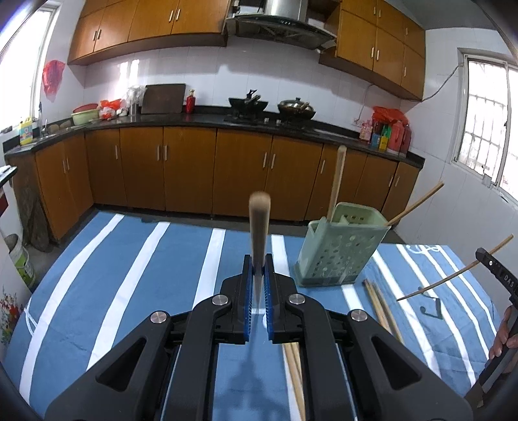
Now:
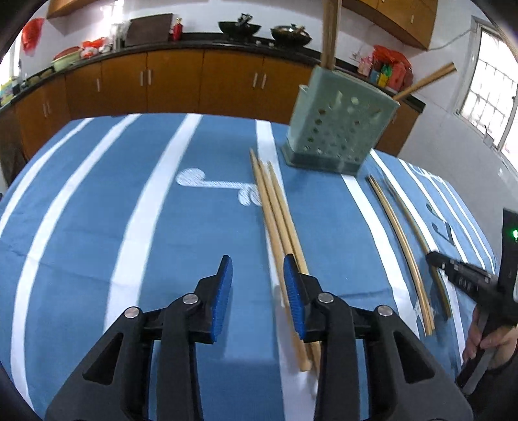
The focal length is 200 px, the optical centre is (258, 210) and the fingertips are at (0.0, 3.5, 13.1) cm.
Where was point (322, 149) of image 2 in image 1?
[328, 269]
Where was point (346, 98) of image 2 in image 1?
[345, 238]
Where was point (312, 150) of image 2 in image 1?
[319, 274]
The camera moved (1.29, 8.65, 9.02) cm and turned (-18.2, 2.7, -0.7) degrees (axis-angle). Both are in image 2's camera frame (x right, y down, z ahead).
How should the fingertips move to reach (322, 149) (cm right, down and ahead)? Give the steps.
Same point in image 1: (328, 269)
Lens distortion: too large to triangulate
Estimated depth ≈ 26.1 cm
Right of the camera ≈ 9.0 cm
Down from the camera ≈ -8.5 cm
Offset = (right, down, depth) - fingertips = (9.0, -8.5, 26.1) - (0.0, 3.5, 13.1) = (9.0, -12.0, 13.0) cm
Between the fingers? no
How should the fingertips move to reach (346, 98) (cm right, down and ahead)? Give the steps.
Same point in image 1: (345, 238)
Lens distortion: too large to triangulate
Estimated depth ≈ 19.9 cm
Right of the camera ≈ 10.7 cm
Down from the camera ≈ -13.5 cm
Offset = (right, down, depth) - fingertips = (10.7, -13.5, 19.9) - (0.0, 3.5, 13.1) = (10.7, -17.0, 6.8) cm
Between the fingers? no
